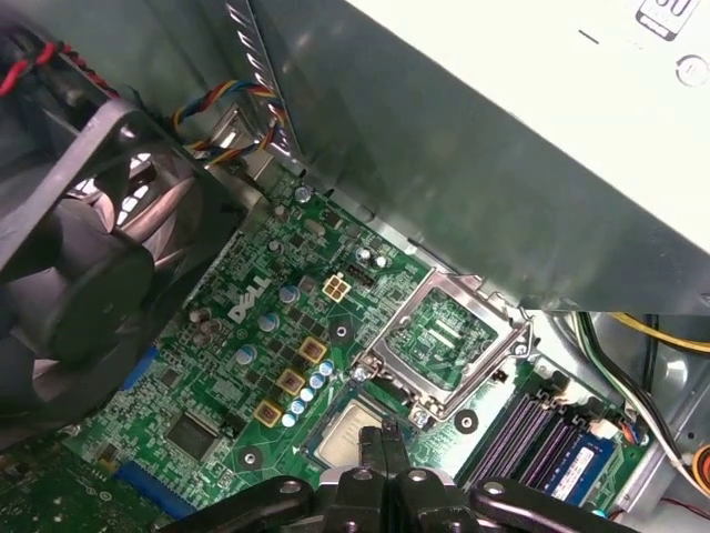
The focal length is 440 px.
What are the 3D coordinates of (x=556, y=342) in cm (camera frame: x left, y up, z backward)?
(-10.3, -3.6, -22.5)

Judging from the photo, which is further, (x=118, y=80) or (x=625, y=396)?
(x=625, y=396)

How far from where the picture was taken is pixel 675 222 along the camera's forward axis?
77mm

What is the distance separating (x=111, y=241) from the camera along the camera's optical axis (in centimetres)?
11.2

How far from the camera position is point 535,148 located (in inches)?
3.29

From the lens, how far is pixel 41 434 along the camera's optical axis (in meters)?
0.13

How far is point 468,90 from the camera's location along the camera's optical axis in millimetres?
81

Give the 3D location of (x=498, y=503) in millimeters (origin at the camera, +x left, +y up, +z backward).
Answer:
(-34, -55, -104)

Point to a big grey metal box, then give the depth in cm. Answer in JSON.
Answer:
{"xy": [500, 132], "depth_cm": 8.7}

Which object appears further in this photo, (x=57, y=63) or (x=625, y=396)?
(x=625, y=396)

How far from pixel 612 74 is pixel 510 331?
0.13 m

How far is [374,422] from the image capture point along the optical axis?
0.676 feet

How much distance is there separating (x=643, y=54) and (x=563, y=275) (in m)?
0.07

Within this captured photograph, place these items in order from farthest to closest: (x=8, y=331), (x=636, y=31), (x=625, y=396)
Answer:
(x=625, y=396)
(x=8, y=331)
(x=636, y=31)

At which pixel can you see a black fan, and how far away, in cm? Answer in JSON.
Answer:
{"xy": [77, 254], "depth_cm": 10.5}

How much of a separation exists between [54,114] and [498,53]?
0.08m

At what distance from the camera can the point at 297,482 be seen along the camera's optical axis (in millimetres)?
103

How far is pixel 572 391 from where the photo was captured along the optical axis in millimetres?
195

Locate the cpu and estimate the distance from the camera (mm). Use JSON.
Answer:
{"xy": [346, 441], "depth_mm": 204}

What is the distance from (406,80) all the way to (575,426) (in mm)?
182
